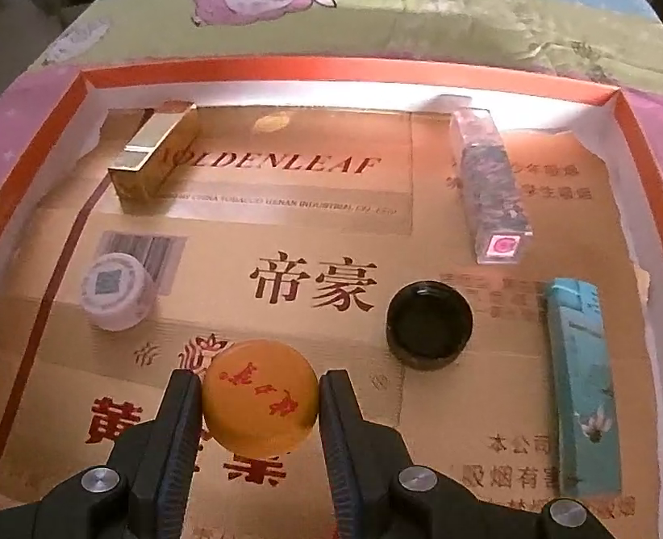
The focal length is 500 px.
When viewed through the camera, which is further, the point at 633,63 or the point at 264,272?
the point at 633,63

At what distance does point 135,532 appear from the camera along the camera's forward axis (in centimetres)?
6.8

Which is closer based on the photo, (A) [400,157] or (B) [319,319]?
(B) [319,319]

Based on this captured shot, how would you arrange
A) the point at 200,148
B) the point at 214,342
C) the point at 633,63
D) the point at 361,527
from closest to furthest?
the point at 361,527, the point at 214,342, the point at 200,148, the point at 633,63

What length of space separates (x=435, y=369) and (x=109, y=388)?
0.120m

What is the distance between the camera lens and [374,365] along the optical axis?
0.173 m

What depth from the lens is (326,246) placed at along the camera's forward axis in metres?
0.201

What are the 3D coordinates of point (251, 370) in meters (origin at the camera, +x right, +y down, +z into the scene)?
(-0.020, 0.025, 0.121)

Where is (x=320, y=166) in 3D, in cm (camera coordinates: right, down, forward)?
(-0.5, -4.8, 23.0)

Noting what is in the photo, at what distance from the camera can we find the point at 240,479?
0.153m

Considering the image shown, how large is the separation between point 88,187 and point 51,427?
0.401 feet

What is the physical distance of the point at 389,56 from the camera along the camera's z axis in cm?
29.0

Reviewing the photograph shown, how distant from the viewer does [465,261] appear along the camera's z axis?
195 millimetres

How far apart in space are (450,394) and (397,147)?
124mm

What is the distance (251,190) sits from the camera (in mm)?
221

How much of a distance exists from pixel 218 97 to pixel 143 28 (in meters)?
0.155

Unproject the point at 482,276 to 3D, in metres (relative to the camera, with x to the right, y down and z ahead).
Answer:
(0.060, 0.003, 0.191)

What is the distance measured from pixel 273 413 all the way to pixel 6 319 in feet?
0.480

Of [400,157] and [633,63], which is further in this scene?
[633,63]

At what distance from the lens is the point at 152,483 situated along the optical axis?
0.248 ft

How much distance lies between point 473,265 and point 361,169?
7.0cm

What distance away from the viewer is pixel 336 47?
299 millimetres

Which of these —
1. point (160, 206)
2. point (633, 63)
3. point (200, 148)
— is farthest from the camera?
point (633, 63)
